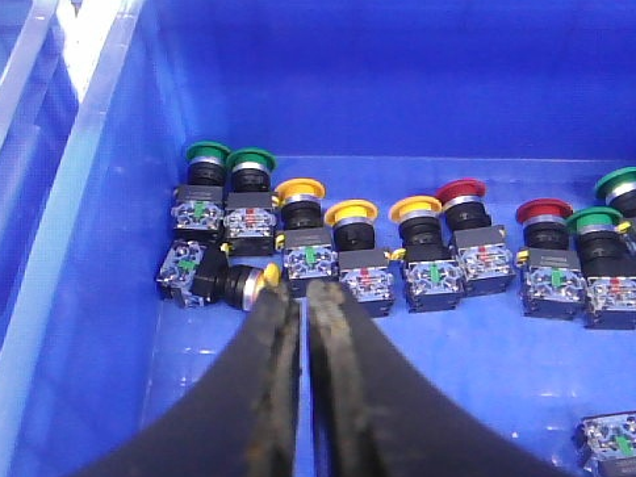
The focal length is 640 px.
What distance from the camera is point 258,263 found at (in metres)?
0.458

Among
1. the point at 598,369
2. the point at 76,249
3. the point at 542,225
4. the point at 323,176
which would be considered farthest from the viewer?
the point at 323,176

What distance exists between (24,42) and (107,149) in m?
0.095

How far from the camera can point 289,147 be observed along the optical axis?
0.507m

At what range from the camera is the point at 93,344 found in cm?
31.7

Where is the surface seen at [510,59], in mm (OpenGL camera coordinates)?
(130, 121, -433)

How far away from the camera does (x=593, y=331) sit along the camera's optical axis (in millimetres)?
439

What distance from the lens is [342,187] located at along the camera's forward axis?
0.499 meters

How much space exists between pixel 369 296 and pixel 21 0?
290 mm

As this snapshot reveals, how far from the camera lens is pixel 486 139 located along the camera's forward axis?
499mm

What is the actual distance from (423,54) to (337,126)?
0.090 m

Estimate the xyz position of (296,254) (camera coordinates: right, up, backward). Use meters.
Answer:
(-0.015, -0.011, -0.436)

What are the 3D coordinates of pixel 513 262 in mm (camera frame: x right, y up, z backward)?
(135, -16, -454)

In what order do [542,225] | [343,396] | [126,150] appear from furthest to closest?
1. [542,225]
2. [126,150]
3. [343,396]

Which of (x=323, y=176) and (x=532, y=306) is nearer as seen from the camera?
(x=532, y=306)

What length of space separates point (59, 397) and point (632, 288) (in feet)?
1.134

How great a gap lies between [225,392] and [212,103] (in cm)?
40.3

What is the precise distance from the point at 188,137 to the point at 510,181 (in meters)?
0.253

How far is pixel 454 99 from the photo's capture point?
464 millimetres

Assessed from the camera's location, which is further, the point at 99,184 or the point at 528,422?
the point at 528,422

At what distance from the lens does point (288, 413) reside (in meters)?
0.105

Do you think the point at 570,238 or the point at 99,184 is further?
the point at 570,238

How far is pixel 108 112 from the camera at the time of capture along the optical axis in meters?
0.329
